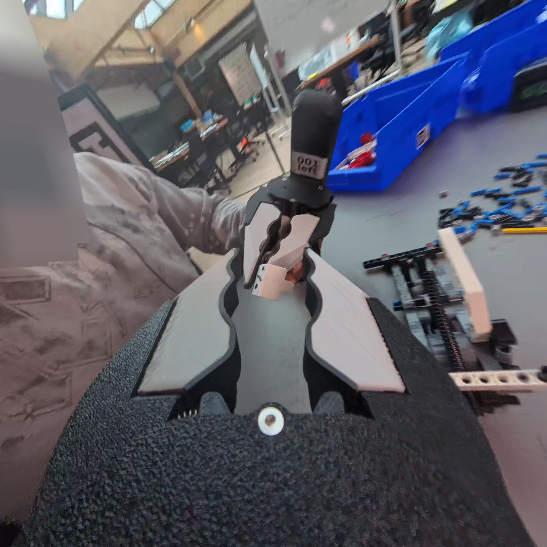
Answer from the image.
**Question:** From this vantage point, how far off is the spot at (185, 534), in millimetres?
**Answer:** 38 millimetres, roughly.

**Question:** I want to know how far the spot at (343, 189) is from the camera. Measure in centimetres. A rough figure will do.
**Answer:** About 48 centimetres.

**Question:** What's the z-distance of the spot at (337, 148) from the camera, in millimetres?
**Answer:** It's roughly 572 millimetres from the lens.

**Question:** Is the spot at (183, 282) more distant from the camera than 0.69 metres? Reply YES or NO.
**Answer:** NO

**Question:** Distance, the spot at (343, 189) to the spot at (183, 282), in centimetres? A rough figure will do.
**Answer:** Looks like 36 centimetres.

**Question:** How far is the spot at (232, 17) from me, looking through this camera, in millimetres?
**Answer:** Somewhere near 4543 millimetres.

